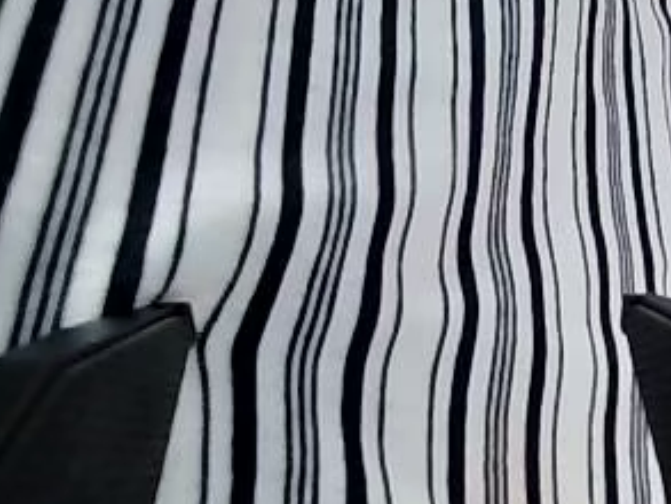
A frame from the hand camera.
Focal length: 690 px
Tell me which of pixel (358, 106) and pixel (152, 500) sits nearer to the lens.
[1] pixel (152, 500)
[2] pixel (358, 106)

1

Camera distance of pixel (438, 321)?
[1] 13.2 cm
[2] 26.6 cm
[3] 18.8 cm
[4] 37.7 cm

1

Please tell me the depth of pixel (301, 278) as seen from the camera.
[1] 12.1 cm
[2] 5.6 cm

1

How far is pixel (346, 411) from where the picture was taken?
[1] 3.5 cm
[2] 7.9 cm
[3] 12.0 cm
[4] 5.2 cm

3

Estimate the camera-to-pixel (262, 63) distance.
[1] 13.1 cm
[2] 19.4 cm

1

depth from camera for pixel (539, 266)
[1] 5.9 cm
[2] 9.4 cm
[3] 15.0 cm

3

